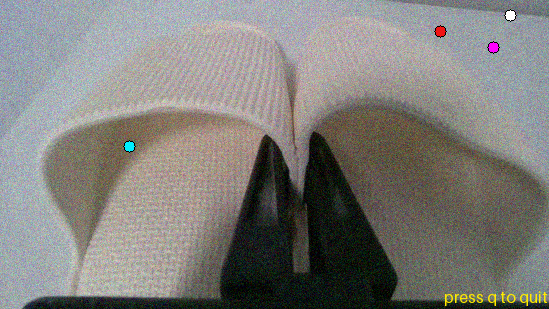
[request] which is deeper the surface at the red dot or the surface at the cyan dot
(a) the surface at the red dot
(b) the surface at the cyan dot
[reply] a
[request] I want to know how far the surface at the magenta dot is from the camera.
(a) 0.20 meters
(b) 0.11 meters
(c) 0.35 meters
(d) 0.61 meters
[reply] a
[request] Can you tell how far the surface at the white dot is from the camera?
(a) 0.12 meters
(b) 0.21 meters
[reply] b
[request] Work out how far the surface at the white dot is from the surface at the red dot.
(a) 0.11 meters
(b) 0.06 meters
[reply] b
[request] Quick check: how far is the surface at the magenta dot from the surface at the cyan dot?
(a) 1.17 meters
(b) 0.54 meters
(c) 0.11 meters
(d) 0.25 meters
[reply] d
